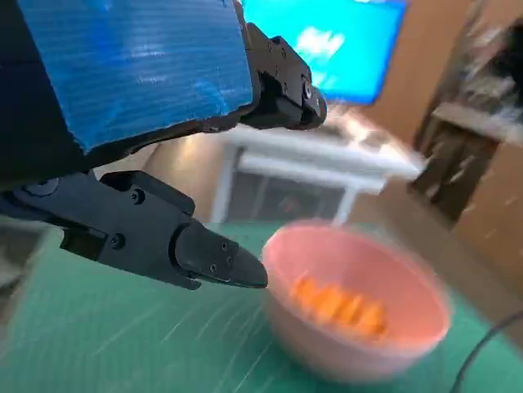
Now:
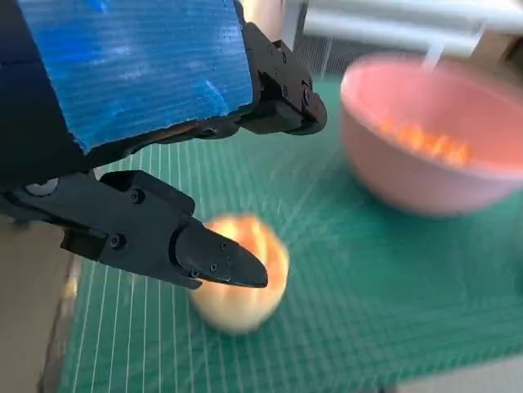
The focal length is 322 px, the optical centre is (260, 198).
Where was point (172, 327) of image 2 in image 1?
out of view
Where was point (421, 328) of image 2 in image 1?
out of view
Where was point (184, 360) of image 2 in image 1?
out of view
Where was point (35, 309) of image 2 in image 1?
out of view
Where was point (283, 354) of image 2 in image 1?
out of view
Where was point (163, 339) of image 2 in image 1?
out of view
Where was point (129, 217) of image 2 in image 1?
on the gripper
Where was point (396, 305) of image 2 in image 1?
out of view
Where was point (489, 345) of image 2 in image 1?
out of view
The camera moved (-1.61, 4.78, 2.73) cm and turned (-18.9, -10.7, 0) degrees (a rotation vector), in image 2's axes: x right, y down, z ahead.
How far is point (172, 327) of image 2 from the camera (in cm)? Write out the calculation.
In image 1: out of view, so can't triangulate
Estimated depth ≈ 21.9 cm
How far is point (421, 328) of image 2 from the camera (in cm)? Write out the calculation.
In image 1: out of view, so can't triangulate
Estimated depth ≈ 24.3 cm
